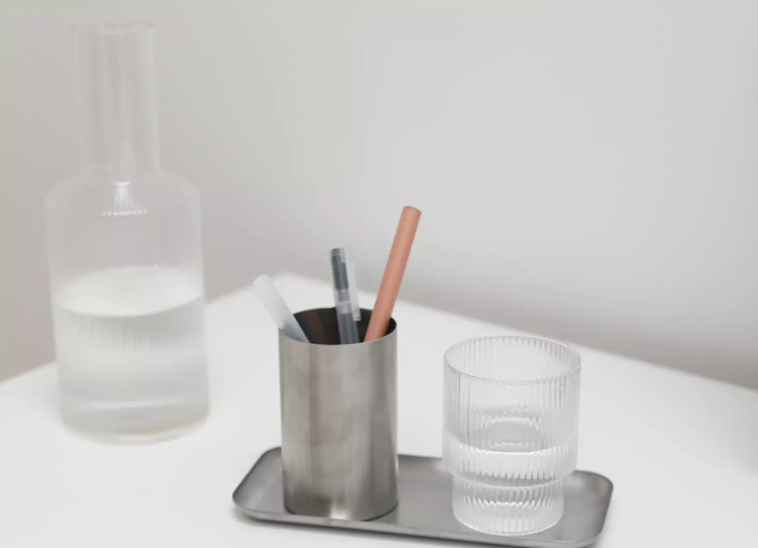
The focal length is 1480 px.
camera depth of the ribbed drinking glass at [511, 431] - 790 millimetres
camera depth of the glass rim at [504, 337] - 834 millimetres
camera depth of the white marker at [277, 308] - 817 millimetres
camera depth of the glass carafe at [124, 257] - 909 millimetres
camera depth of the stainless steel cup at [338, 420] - 799 millimetres
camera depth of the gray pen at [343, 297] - 819 millimetres
